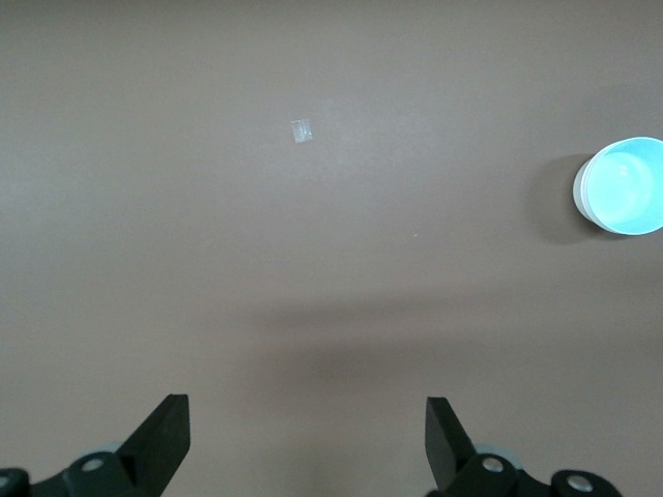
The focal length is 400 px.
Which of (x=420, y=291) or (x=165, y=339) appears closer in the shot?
(x=420, y=291)

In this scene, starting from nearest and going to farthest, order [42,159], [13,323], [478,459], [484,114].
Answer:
1. [478,459]
2. [484,114]
3. [42,159]
4. [13,323]

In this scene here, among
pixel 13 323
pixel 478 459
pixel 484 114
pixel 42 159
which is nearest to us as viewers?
pixel 478 459

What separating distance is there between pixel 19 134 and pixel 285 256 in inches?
17.10

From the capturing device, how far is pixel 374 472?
24.50 inches

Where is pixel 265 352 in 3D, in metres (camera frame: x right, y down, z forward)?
(-0.105, 0.151, 0.608)

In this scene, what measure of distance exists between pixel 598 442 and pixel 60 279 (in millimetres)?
849

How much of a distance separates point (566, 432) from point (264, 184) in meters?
0.57

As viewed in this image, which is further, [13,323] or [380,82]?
[13,323]

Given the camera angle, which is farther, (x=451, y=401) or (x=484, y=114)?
(x=451, y=401)

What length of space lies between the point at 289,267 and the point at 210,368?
20.3 centimetres

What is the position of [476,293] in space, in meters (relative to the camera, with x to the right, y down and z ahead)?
(0.202, 0.058, 0.573)

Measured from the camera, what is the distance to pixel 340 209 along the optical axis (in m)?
0.57

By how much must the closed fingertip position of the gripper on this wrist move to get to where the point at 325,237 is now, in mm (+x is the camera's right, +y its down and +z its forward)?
(-2, -84, 413)

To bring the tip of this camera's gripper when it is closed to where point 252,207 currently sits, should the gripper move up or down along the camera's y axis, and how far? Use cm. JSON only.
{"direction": "up", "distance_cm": 12.8}

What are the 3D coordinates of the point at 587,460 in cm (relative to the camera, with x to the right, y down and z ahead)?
(37.7, 30.9, 59.3)

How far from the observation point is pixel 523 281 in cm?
56.6

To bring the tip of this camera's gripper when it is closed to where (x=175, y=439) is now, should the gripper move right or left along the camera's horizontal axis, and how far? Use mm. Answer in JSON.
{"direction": "left", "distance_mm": 44}

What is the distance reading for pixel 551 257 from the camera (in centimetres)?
55.9

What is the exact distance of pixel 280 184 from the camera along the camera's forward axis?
1.876 ft

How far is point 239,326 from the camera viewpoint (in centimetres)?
60.5

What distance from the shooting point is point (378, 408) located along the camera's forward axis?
60.7 centimetres

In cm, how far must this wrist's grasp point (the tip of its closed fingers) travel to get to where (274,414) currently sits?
50.1

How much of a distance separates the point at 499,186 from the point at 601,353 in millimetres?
284

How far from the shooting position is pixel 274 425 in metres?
0.62

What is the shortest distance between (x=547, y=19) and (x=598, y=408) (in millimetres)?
548

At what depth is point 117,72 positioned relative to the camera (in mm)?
567
